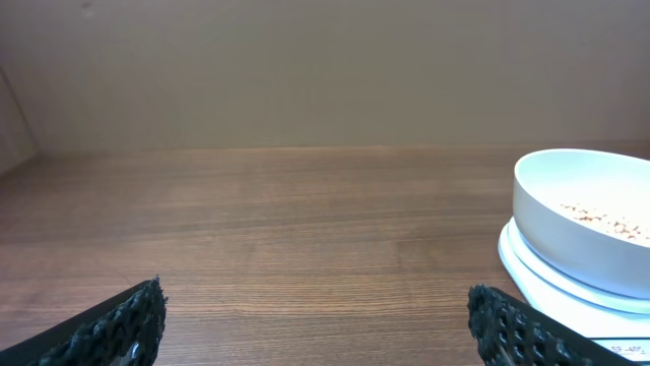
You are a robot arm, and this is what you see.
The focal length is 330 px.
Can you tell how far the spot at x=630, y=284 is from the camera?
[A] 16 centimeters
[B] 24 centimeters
B
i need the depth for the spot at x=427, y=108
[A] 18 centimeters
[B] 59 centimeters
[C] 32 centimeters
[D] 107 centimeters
B
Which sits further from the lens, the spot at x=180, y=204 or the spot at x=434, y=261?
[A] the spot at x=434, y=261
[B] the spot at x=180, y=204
B
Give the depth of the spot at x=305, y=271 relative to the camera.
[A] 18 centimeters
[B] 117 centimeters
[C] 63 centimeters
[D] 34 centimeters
D
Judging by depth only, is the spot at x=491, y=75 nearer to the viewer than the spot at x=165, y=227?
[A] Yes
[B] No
B
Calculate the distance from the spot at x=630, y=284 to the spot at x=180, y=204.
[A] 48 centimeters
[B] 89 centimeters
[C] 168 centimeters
A
